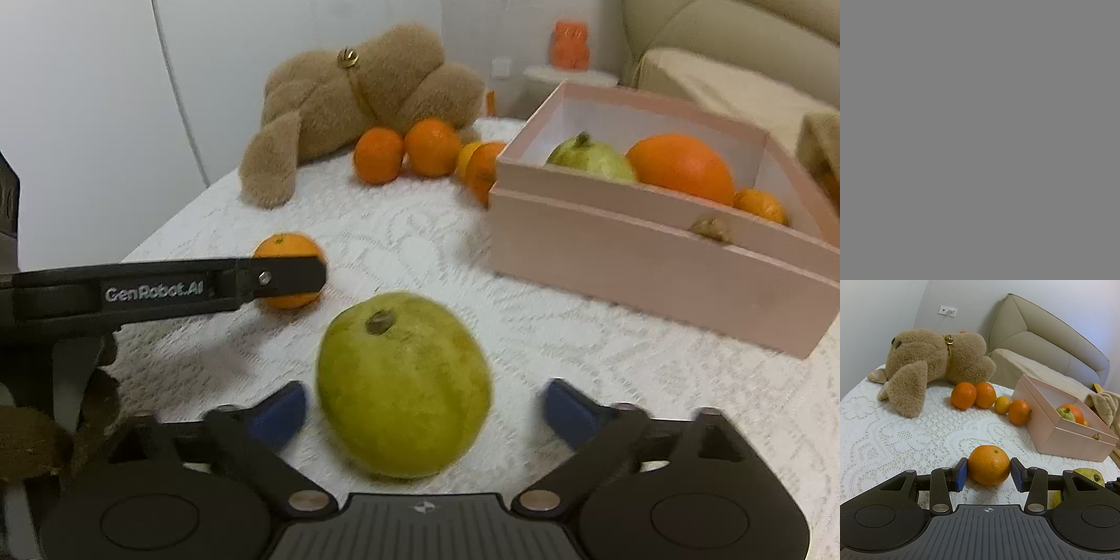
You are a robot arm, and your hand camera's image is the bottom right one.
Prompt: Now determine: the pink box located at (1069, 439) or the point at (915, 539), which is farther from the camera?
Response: I think the pink box located at (1069, 439).

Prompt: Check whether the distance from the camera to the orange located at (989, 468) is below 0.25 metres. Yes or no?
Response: yes

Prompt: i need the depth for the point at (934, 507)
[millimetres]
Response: It's about 62 millimetres away.

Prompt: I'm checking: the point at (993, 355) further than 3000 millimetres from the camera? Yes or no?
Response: no

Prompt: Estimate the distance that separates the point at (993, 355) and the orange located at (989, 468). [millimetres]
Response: 1291 millimetres

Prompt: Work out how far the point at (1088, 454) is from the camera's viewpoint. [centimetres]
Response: The depth is 25.1 centimetres.

